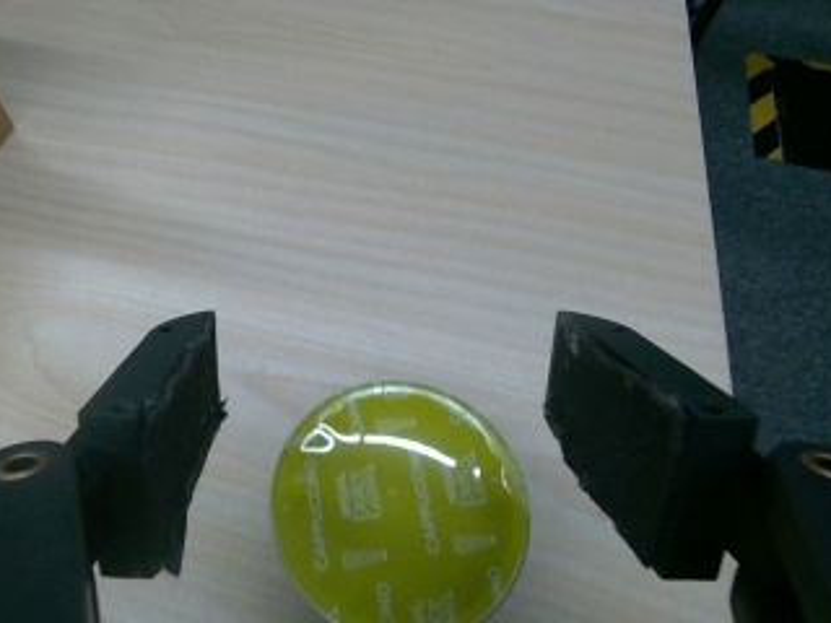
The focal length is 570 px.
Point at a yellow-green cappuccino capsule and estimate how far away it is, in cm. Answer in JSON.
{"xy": [398, 499], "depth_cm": 11.5}
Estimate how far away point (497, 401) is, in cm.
16.5
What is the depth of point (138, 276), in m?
0.190
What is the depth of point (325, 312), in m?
0.182
